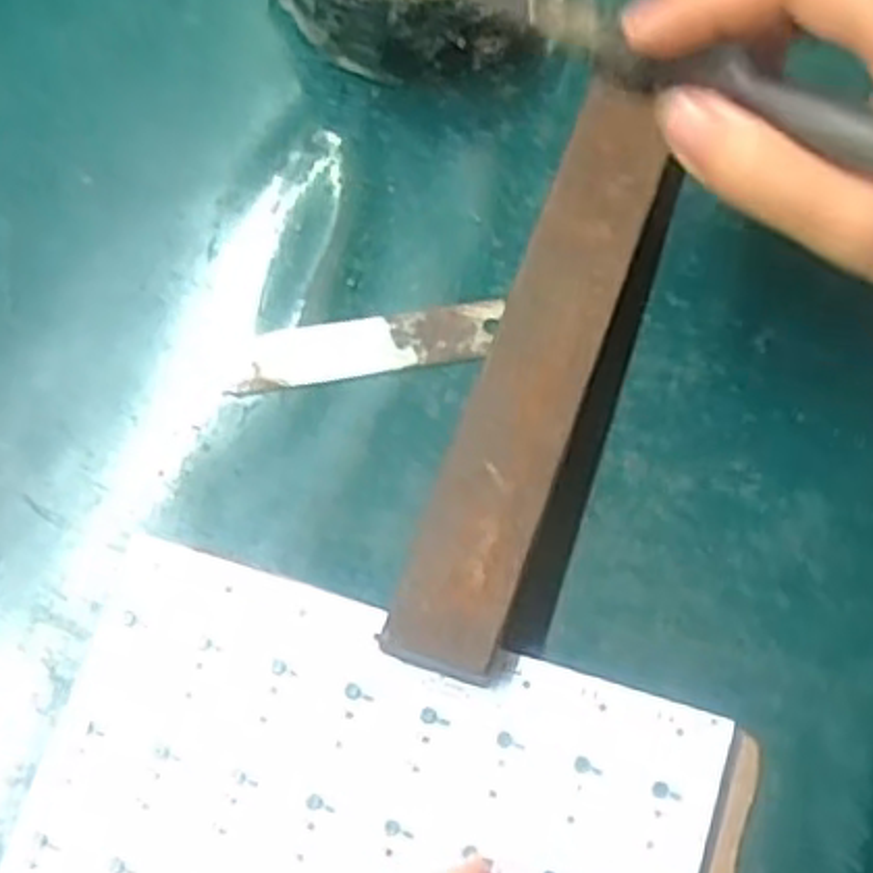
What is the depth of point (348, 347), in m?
0.345
